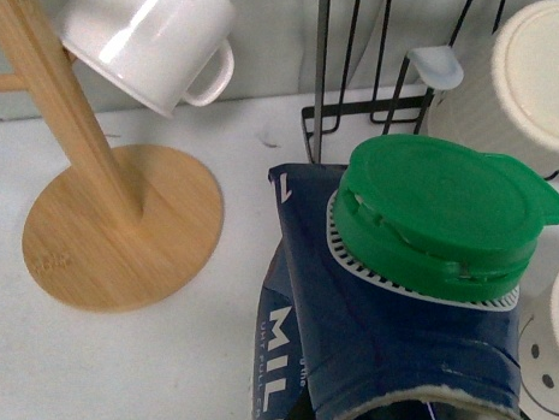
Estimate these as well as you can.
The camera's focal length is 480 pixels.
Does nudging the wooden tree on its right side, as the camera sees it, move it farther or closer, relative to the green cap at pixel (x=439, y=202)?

Farther.

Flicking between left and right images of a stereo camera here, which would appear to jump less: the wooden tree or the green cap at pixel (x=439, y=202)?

The wooden tree.

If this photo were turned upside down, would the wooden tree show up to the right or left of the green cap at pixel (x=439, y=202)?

Right.

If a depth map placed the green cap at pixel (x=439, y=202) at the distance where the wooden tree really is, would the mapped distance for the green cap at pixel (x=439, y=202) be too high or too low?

Too high.

